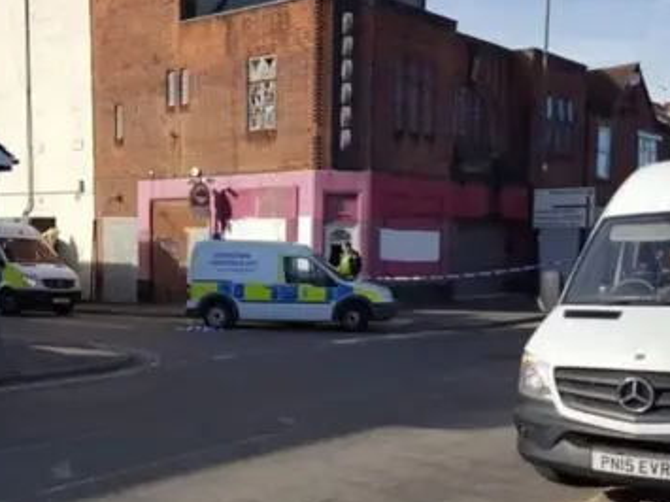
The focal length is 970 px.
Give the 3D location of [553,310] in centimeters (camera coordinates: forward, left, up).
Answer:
(695, -152, -42)

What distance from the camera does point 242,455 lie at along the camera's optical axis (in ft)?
24.7

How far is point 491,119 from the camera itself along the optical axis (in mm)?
32205

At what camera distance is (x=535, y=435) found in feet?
20.2

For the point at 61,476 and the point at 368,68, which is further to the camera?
the point at 368,68

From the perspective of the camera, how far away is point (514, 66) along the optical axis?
33491 mm

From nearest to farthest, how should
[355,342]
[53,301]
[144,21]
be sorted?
[355,342]
[53,301]
[144,21]

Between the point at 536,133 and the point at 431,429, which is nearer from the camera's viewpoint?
the point at 431,429

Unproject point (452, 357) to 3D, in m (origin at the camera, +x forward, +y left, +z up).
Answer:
(15.22, -1.80, -1.66)

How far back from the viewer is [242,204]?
27.6 metres

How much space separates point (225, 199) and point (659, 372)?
22907 millimetres

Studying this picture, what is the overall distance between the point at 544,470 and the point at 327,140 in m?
20.0

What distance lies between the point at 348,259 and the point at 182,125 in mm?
8668

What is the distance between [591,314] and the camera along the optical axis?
21.2ft

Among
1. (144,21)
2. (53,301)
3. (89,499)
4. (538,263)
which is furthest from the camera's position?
(538,263)

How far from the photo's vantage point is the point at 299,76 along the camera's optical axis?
1040 inches

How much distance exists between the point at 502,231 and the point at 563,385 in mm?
27987

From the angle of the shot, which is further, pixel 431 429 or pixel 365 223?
pixel 365 223

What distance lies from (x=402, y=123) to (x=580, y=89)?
38.8 feet

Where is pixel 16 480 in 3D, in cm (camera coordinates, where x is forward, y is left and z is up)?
(658, 223, -160)

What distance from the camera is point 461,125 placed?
30.7 m

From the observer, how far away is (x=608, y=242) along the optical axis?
23.4 ft

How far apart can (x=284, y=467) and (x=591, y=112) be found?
1306 inches
